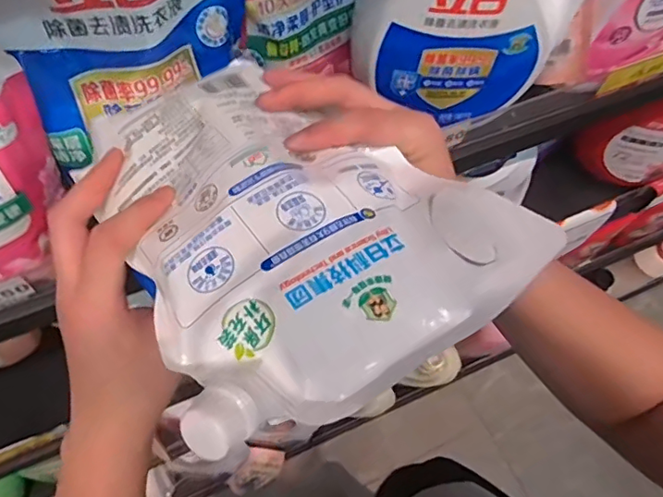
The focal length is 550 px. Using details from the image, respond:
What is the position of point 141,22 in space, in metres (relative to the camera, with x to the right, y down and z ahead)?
(-0.117, -0.138, 0.330)

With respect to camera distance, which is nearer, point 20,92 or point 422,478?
point 20,92

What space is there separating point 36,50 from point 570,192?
1.01 meters

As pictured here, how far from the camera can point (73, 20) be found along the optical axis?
33.0cm

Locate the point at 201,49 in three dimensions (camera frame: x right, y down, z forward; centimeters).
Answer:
(-9.1, -13.9, 37.9)

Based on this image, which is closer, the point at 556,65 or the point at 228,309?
the point at 228,309

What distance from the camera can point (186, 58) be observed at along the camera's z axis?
377 millimetres

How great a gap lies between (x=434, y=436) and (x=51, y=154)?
5.397 ft

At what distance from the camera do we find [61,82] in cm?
35.4

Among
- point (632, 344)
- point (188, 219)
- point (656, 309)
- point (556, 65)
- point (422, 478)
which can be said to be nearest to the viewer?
point (188, 219)

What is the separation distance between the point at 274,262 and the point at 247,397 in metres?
0.07

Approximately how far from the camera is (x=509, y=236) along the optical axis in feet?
0.92

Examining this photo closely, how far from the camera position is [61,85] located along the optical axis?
354mm

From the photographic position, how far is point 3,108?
1.020 ft

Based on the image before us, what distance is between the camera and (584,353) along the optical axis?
43.5cm

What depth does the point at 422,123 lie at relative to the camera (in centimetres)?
35.2

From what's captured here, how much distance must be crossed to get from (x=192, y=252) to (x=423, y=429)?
5.456ft

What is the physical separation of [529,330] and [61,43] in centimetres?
39.4

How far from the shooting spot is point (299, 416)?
0.735 ft

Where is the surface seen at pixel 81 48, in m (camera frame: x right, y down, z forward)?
(-0.160, -0.128, 0.343)

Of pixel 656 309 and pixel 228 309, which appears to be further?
pixel 656 309

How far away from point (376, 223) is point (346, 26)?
0.25m

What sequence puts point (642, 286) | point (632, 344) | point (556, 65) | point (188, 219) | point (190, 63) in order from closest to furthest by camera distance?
1. point (188, 219)
2. point (190, 63)
3. point (632, 344)
4. point (556, 65)
5. point (642, 286)
